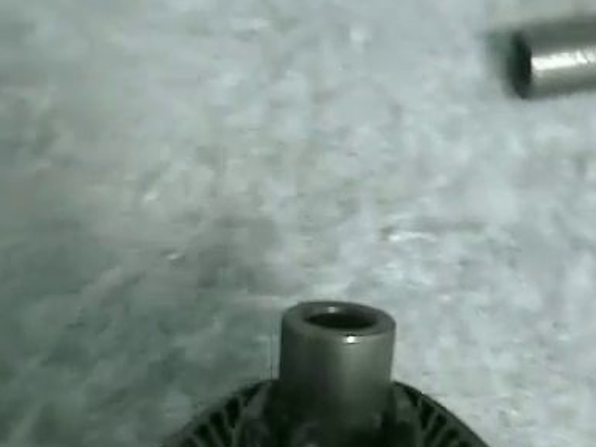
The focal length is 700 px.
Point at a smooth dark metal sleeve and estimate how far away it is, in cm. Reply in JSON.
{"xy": [332, 397], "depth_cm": 10.6}
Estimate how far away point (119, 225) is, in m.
0.173
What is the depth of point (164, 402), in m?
0.164
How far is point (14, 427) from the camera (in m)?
0.163
